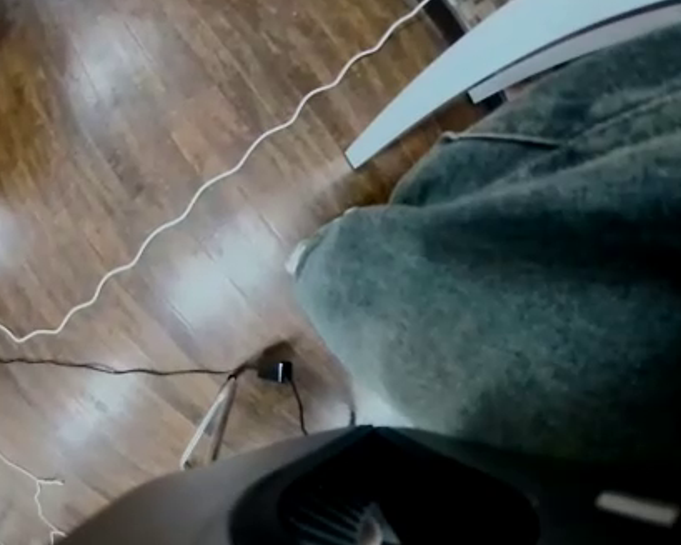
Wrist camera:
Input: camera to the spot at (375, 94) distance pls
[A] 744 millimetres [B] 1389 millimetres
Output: A
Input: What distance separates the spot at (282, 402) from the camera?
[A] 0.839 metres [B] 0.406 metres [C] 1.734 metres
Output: A
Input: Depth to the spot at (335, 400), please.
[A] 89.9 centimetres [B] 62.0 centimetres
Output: A
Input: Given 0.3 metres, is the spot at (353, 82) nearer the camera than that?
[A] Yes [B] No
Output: B
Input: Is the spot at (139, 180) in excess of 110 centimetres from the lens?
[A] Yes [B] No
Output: B
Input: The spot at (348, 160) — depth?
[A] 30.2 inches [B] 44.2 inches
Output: A
